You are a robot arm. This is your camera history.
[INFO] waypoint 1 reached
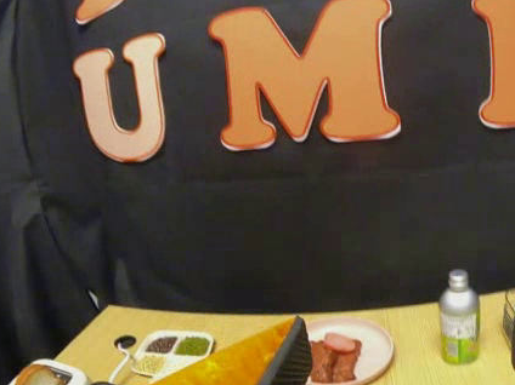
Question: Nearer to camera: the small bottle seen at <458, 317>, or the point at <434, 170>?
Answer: The small bottle seen at <458, 317>.

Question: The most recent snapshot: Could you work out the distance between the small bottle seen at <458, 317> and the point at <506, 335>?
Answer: 0.185 m.

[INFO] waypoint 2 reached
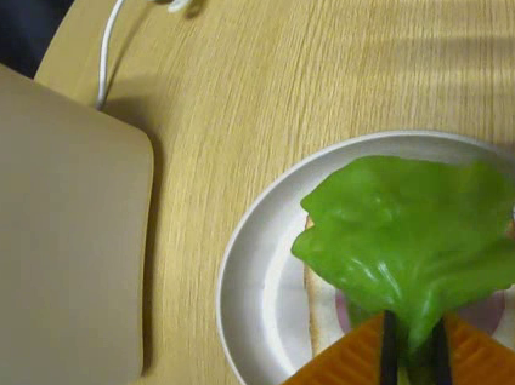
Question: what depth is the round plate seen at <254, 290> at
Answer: 0.233 m.

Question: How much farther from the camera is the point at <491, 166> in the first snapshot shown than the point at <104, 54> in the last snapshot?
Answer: 0.357 m.

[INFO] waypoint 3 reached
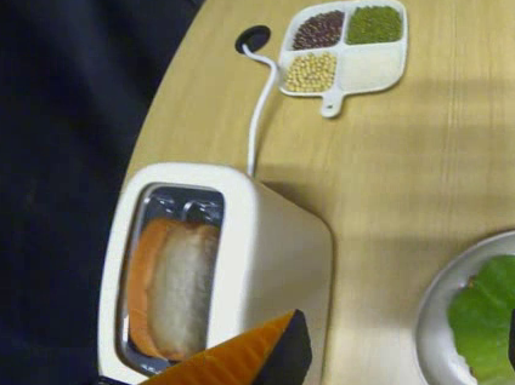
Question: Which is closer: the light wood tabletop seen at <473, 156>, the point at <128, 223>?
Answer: The point at <128, 223>.

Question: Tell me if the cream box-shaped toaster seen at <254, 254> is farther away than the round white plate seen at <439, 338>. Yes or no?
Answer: No.

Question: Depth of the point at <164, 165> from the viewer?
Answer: 0.281 m.

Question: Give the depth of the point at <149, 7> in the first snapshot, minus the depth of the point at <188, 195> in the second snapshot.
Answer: 0.568 m.

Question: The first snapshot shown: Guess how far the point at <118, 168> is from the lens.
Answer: 1.017 m.

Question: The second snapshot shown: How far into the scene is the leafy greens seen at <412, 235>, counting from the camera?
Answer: 0.139 m.

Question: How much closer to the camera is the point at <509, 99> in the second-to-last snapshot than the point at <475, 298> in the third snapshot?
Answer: 0.093 m.

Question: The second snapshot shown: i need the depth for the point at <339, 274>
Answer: 0.152 m.

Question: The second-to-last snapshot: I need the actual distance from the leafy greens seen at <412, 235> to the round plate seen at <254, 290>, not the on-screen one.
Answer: 0.121 m.

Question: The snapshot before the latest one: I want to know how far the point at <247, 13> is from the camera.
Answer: 0.308 m.

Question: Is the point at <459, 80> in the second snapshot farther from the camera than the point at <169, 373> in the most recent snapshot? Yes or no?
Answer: Yes.

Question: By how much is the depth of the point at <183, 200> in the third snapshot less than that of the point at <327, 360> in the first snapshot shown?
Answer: 0.340 m.

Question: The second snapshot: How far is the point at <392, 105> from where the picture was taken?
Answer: 0.228 m.

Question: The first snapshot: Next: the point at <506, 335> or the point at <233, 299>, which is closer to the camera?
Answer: The point at <506, 335>.

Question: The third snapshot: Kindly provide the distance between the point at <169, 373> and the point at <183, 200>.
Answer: 0.176 m.

